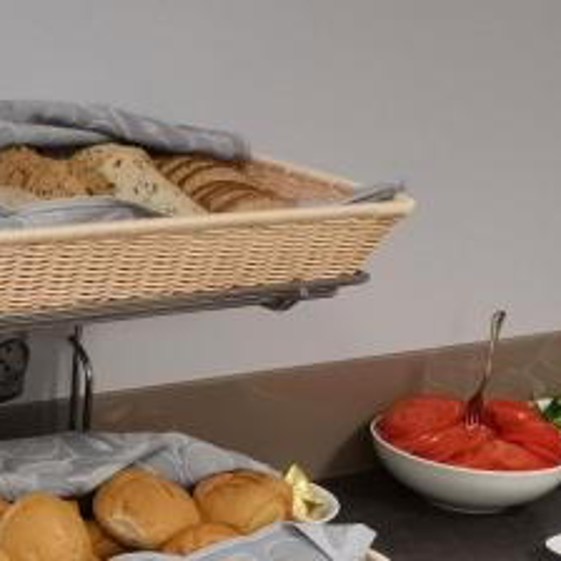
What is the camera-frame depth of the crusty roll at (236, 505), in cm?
139.8
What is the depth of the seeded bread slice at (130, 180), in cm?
136.2
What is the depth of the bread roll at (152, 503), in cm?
136.8
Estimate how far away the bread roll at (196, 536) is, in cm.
134.0
